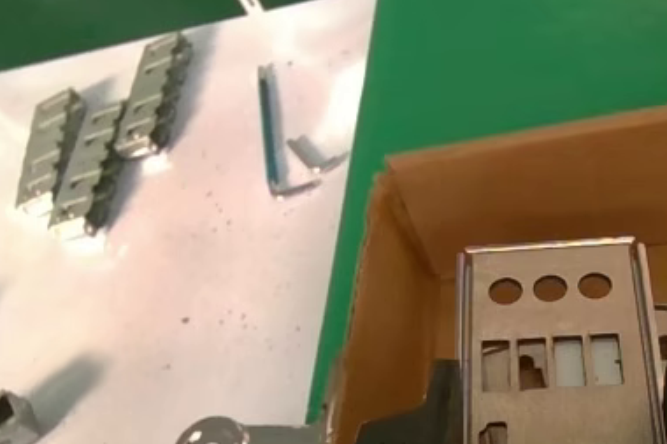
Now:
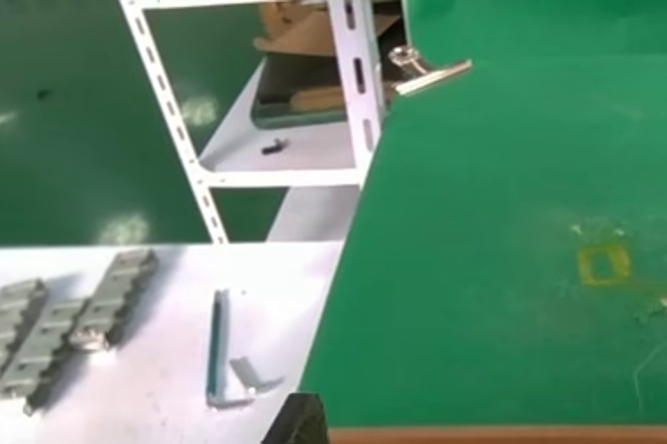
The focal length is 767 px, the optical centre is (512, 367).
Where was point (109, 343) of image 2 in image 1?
[157, 145]
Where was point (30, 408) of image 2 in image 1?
[91, 227]
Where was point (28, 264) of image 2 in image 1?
[60, 76]
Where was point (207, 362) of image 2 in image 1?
[263, 148]
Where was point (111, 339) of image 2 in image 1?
[158, 141]
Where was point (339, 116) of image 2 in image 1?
out of view
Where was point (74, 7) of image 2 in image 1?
out of view
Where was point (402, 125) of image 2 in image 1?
out of view
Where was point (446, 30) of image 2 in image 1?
out of view
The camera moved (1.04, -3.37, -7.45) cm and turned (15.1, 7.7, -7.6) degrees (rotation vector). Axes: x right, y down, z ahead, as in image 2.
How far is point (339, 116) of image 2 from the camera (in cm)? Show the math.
In image 1: out of view, so can't triangulate
Estimated depth ≈ 154.1 cm
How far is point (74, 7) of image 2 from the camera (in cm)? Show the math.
In image 1: out of view, so can't triangulate
Estimated depth ≈ 228.1 cm
